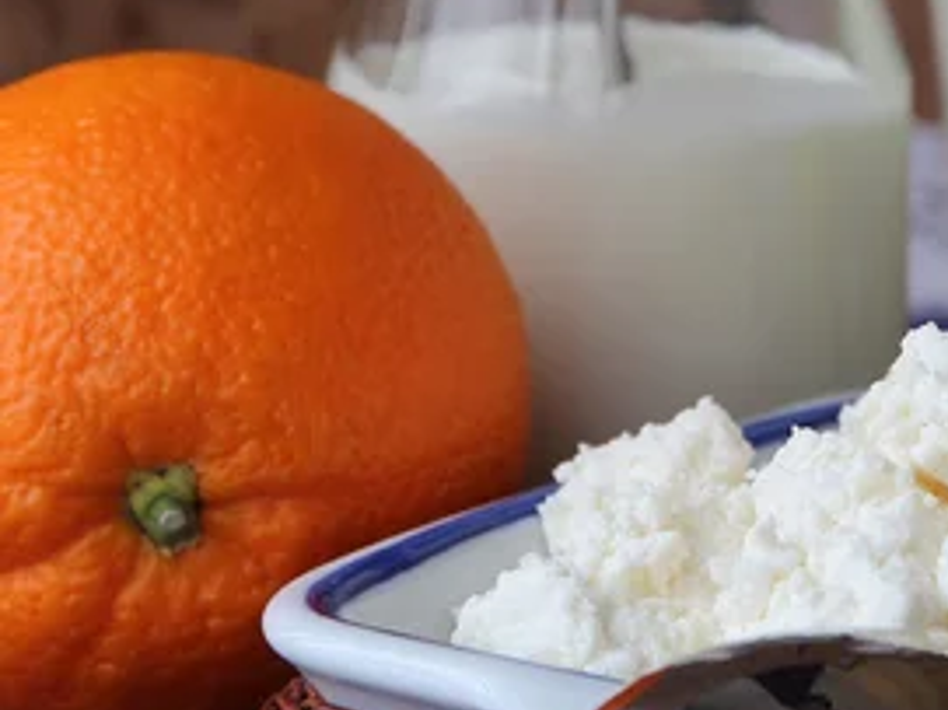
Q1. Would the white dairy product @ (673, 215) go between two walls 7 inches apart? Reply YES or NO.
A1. YES.

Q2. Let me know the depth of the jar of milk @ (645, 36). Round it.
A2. About 0.63 metres.

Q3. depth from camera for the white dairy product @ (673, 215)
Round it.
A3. That's 0.62 metres.

